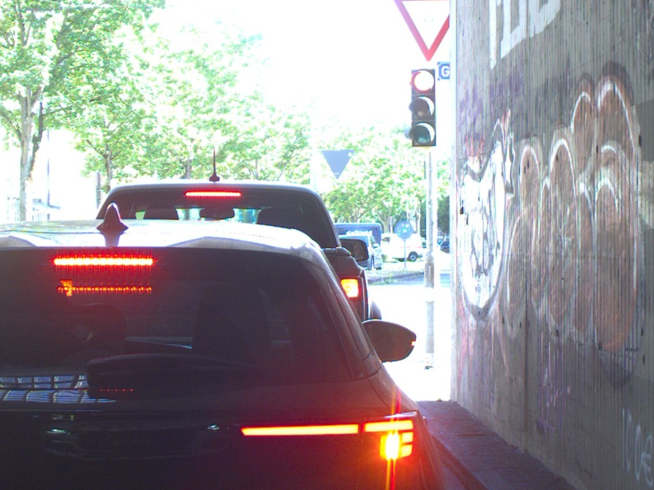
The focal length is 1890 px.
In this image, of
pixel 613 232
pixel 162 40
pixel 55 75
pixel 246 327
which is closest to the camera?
pixel 246 327

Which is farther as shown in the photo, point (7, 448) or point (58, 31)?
point (58, 31)

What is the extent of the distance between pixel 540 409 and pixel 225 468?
26.0ft

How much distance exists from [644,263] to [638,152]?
54 centimetres

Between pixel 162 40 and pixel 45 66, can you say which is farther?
pixel 162 40

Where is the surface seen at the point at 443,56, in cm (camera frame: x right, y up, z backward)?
(121, 194, -1967)

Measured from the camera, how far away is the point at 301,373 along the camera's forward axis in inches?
177

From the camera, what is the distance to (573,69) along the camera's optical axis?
10861mm

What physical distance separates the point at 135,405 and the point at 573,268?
6754mm

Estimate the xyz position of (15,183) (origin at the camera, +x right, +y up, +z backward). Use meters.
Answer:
(-12.57, 2.47, -75.95)

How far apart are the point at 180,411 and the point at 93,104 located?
56.0 metres

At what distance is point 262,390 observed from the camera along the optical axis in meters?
4.52

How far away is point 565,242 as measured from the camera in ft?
36.3

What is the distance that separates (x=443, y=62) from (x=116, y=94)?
1657 inches

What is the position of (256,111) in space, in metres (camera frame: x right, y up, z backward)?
(-2.94, 5.52, -78.82)

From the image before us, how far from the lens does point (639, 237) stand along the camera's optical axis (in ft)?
29.8

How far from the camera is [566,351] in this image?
11086mm

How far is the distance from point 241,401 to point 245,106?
240 ft

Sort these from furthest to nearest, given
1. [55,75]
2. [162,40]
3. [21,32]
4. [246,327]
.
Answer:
1. [162,40]
2. [21,32]
3. [55,75]
4. [246,327]

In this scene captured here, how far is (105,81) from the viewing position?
202 feet

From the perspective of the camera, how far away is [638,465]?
909 centimetres

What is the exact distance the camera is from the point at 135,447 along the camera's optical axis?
4.23 m

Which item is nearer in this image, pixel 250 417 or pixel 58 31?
pixel 250 417
